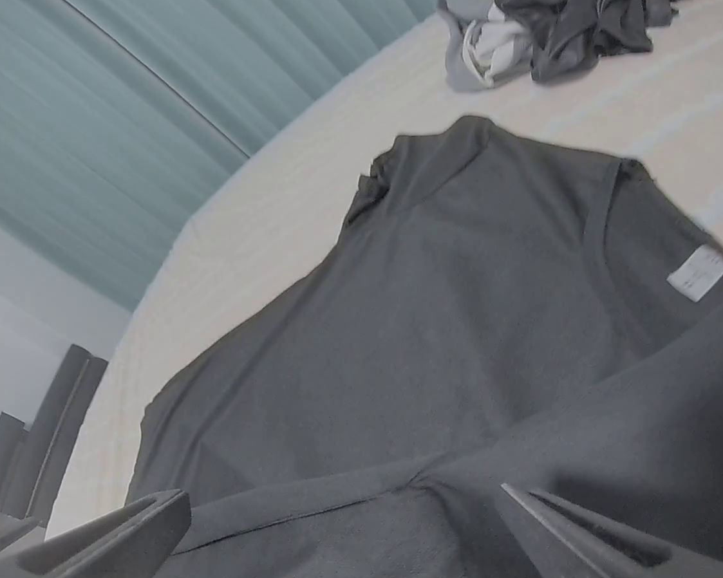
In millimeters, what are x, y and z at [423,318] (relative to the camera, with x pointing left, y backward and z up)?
(-41, -218, -19)

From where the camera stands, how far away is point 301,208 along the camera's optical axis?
49.2 centimetres

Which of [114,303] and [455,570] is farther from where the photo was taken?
[114,303]

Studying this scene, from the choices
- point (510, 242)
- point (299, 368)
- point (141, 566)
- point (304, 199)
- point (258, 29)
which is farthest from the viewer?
point (258, 29)

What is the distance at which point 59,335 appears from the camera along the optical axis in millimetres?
1710

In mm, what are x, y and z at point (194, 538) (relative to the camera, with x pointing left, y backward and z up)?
(140, -214, -209)

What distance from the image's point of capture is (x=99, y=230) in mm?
1733

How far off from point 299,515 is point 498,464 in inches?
5.00

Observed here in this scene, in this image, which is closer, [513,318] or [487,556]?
[487,556]

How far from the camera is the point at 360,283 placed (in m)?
0.28

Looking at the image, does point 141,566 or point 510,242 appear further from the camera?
point 510,242

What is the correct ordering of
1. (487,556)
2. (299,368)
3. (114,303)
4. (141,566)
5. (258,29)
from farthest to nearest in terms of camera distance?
(114,303) → (258,29) → (299,368) → (487,556) → (141,566)

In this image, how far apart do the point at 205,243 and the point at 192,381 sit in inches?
21.30

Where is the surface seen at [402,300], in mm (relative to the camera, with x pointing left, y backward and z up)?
(-30, -240, -8)

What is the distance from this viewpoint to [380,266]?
0.28 m

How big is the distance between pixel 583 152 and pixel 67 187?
7.596ft

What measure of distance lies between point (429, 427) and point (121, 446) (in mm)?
546

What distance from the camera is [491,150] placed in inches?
10.55

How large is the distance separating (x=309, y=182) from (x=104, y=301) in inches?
95.92

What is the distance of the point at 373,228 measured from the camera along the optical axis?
317mm

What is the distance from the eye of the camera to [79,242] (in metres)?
1.76

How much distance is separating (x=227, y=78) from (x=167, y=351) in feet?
4.43

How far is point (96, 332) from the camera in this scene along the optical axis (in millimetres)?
1967
